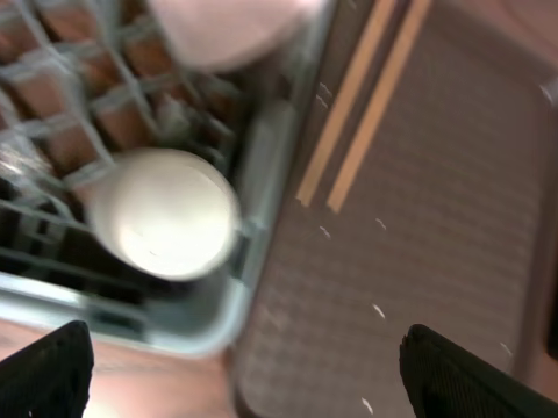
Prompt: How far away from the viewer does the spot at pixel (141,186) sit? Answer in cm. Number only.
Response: 16.1

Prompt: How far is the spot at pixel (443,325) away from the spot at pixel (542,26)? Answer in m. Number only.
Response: 0.342

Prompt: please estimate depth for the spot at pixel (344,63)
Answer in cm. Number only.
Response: 32.8

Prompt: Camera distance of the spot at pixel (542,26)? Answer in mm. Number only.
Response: 431

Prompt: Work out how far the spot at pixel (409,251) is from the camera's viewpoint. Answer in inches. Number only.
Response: 13.6

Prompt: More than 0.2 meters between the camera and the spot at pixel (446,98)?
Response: yes

